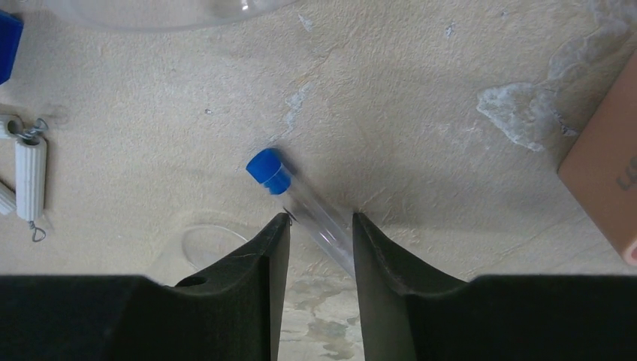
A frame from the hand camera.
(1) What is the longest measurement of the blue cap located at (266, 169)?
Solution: 1.9 centimeters
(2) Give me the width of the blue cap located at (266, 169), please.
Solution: 1.2 centimeters
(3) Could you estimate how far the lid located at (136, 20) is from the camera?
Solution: 11.4 centimeters
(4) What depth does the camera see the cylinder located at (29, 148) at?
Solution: 14.4 centimeters
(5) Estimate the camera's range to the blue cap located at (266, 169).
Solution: 13.3 centimeters
